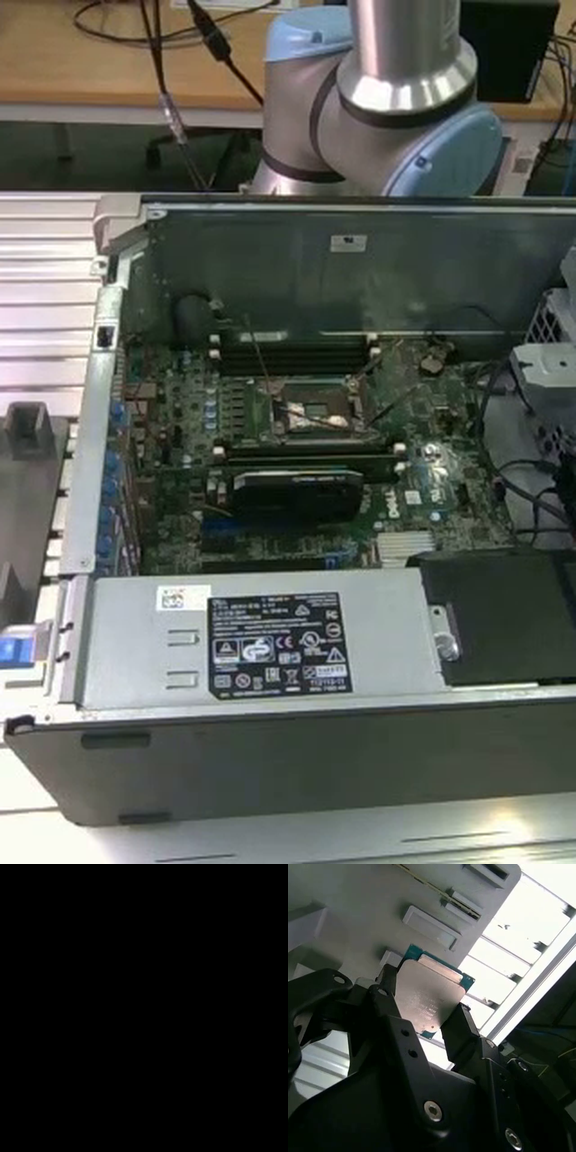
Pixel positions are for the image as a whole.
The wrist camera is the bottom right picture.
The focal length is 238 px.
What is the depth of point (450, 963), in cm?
24.9
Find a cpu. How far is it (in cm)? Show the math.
Position in the image: (427, 999)
Opposite edges: (396, 976), (453, 1010)
Span in pixels = sqrt((453 - 396)^2 + (1010 - 976)^2) = 66 px
True span: about 4.1 cm
Depth = focal length * true span / span in pixels = 238 * 4.1 / 66 = 14.8 cm
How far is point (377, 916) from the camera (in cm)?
22.7
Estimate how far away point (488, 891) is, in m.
0.214
